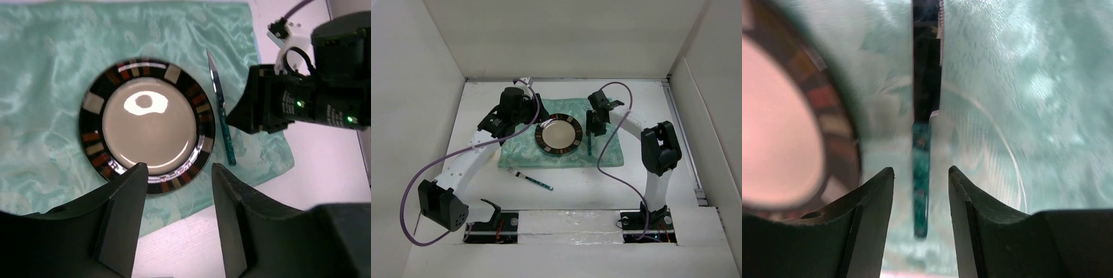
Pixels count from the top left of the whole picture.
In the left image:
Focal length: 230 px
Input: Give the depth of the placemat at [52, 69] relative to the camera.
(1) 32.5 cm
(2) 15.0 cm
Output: 1
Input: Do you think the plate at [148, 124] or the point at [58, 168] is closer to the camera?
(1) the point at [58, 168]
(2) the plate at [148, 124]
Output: 1
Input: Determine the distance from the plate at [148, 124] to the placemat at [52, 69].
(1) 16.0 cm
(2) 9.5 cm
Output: 1
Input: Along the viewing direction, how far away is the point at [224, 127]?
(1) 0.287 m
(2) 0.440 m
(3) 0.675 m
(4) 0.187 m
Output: 2
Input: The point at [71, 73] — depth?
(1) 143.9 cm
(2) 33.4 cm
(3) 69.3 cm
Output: 2
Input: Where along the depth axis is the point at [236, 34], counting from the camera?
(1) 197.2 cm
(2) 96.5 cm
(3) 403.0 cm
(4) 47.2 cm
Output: 4
